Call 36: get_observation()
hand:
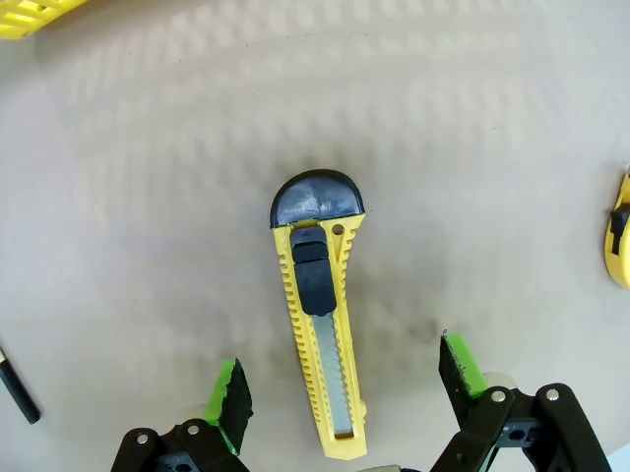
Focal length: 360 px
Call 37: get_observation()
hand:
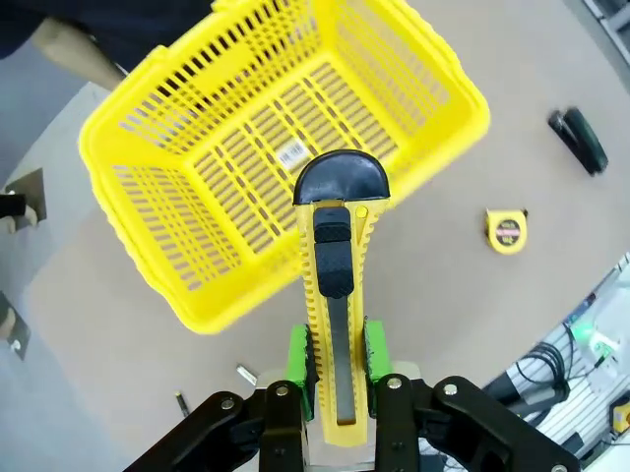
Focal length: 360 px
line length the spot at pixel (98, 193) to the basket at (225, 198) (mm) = 201
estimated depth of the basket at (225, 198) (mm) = 493
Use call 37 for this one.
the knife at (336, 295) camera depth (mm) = 129
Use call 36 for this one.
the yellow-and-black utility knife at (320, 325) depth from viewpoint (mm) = 142
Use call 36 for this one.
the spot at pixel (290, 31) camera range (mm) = 130
